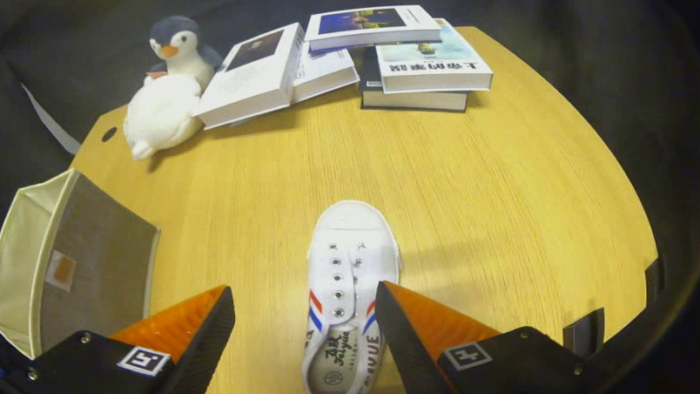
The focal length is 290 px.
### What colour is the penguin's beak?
Orange

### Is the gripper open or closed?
The gripper is open.

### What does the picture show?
A two-jawed gripper reaches over a wooden table holding a white shoe, several books, soft toys and a fabric box.

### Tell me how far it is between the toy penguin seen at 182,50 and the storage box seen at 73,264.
45.5 cm.

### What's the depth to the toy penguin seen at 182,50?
39.6 cm.

